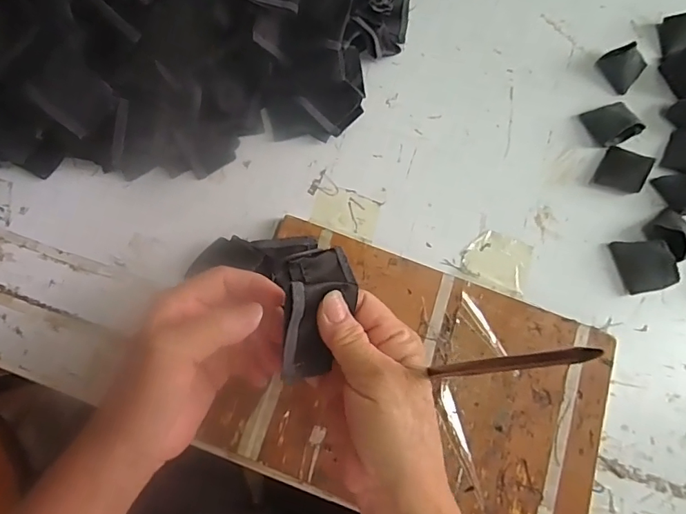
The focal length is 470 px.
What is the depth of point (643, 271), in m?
0.371
